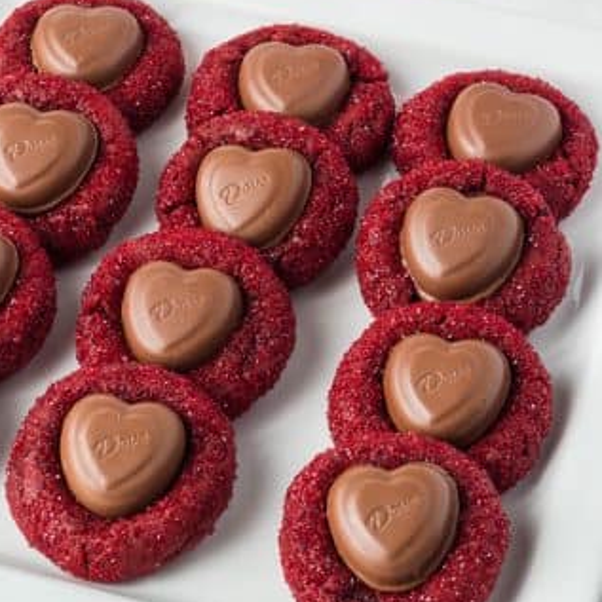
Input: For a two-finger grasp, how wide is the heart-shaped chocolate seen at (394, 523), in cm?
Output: 3.0 cm
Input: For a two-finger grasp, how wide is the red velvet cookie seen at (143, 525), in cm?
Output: 5.7 cm
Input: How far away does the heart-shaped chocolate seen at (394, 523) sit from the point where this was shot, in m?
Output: 0.686 m
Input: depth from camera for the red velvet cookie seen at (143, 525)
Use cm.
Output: 70.1 cm
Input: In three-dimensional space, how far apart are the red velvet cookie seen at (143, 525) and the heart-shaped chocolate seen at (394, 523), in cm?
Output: 6.1 cm
